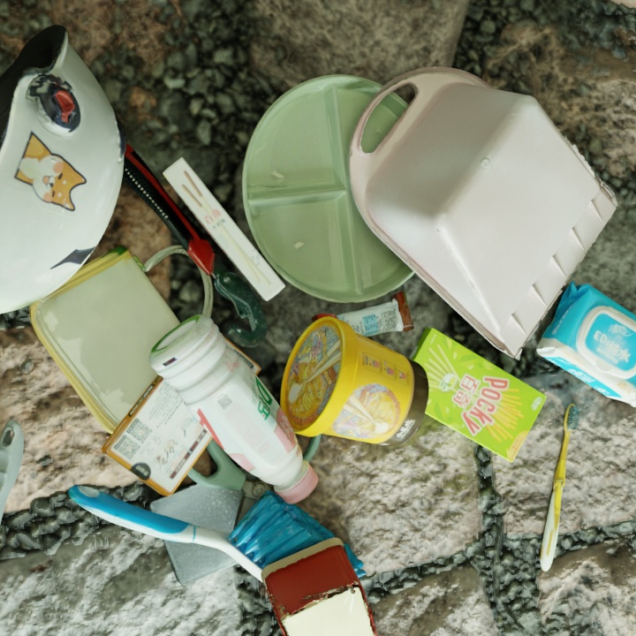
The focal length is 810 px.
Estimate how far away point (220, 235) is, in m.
0.793
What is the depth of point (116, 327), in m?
0.779
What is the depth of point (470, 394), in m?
0.877
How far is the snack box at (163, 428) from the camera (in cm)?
77.1
